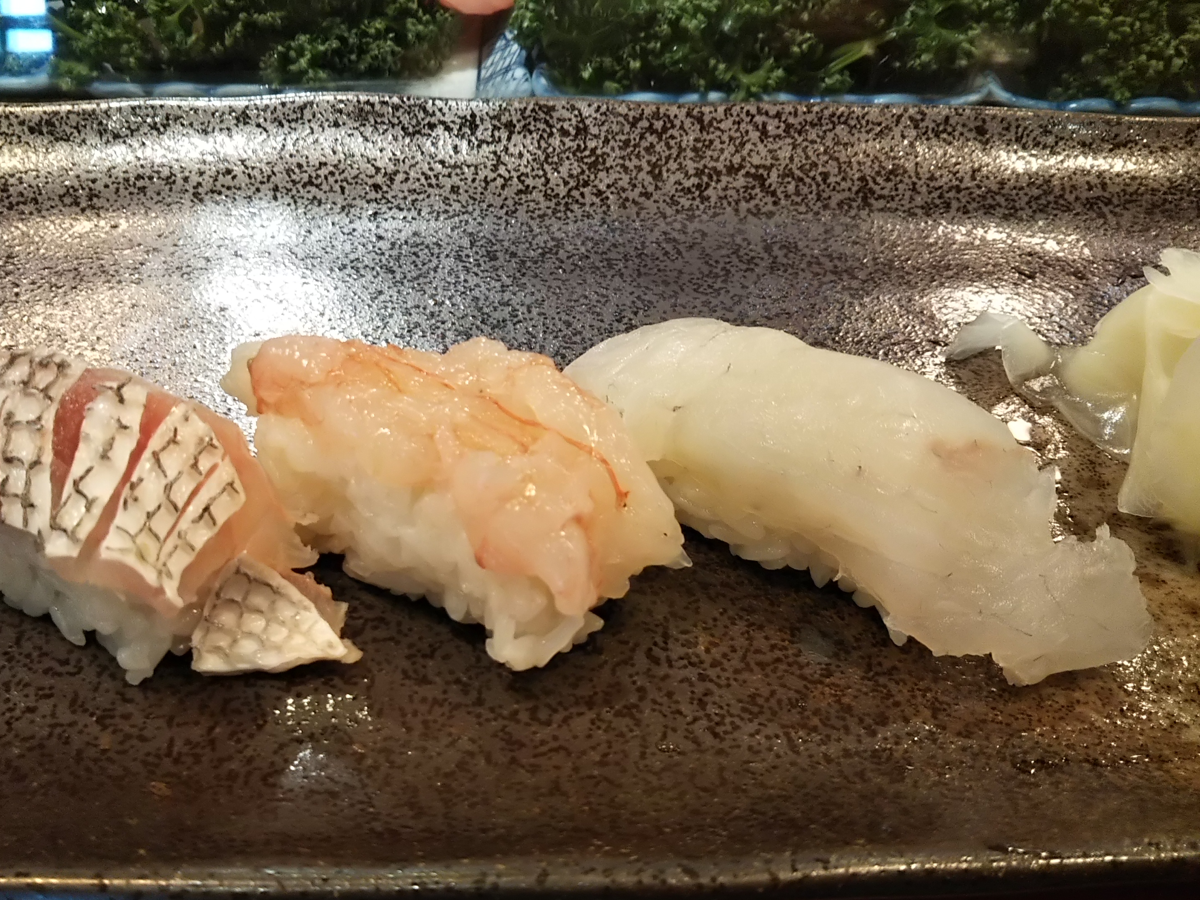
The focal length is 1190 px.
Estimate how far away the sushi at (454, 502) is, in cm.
16.6
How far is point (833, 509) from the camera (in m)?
0.152
